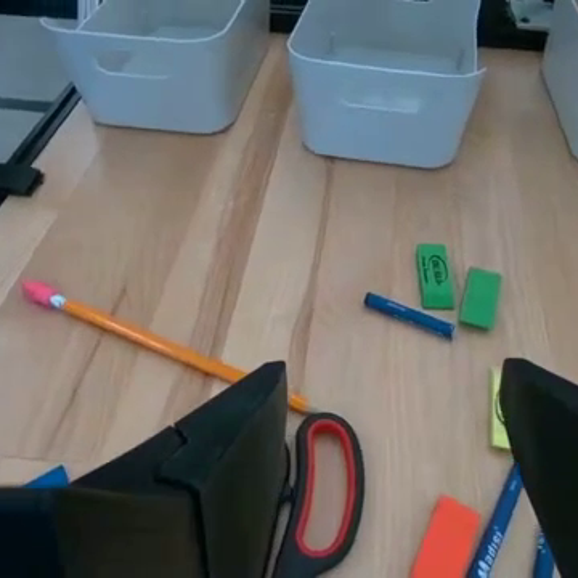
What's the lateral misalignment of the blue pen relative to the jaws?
2.8 cm to the right.
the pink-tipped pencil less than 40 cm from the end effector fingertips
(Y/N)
Y.
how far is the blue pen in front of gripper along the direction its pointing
Approximately 18.7 cm.
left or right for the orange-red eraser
Right.
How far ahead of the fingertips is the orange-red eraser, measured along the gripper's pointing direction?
Approximately 8.1 cm.
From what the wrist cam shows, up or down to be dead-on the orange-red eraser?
Down.
